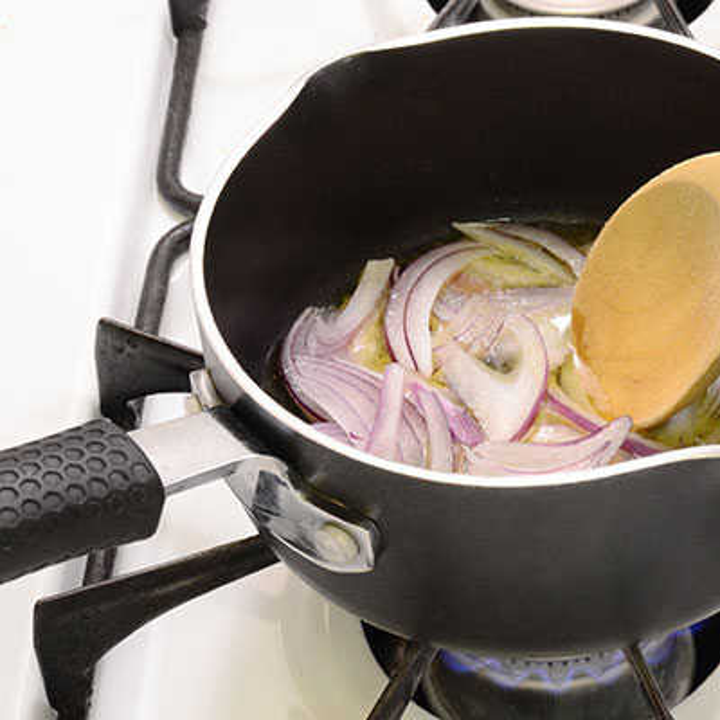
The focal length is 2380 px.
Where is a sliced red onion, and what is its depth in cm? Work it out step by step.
Pixel: (548, 454)
Edge pixels: (468, 465), (625, 438)
Size in pixels = √((625 − 468)² + (465 − 438)²) = 159 px
Physical size ≈ 4.7 cm
Depth = focal length × physical size / size in pixels = 2380 × 4.7 / 159 = 70.4 cm
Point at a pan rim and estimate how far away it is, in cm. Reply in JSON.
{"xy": [553, 477], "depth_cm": 61.4}
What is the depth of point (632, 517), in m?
0.627
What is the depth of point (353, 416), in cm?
74.6
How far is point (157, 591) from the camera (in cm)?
72.0
